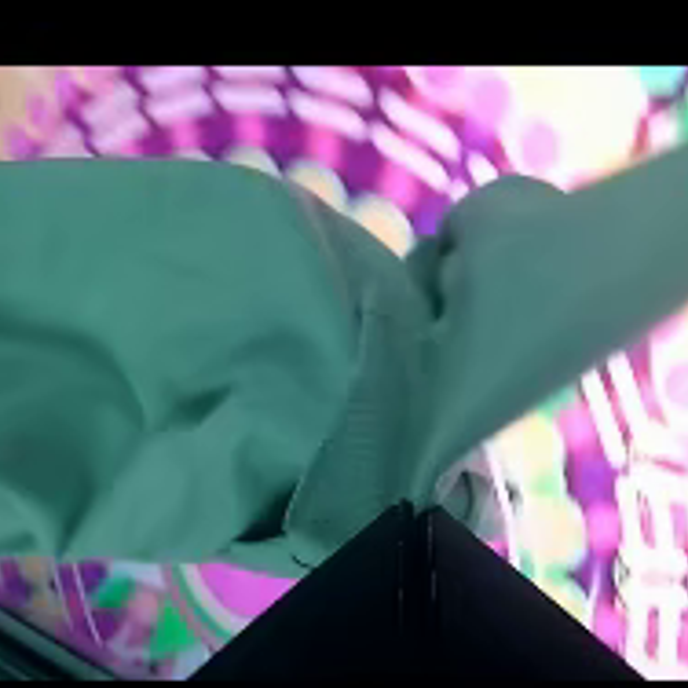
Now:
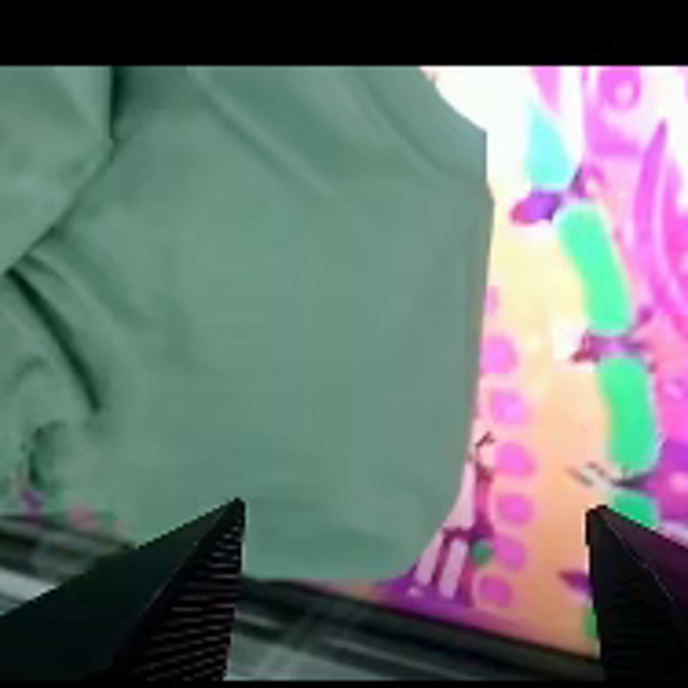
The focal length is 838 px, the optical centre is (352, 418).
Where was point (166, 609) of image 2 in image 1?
on the gripper
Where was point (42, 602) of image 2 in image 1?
on the gripper
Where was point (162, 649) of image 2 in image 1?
on the gripper
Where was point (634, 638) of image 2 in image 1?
on the gripper
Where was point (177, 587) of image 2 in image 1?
on the gripper
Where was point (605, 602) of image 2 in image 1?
on the gripper
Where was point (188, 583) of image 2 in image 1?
on the gripper
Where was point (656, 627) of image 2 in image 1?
on the gripper
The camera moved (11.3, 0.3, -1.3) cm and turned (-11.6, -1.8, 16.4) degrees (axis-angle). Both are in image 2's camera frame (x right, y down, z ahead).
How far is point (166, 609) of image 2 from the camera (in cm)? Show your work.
Same point in image 1: it moves with the camera, so can't triangulate
Estimated depth ≈ 12.6 cm
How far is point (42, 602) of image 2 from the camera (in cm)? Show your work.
Same point in image 1: it moves with the camera, so can't triangulate
Estimated depth ≈ 11.6 cm
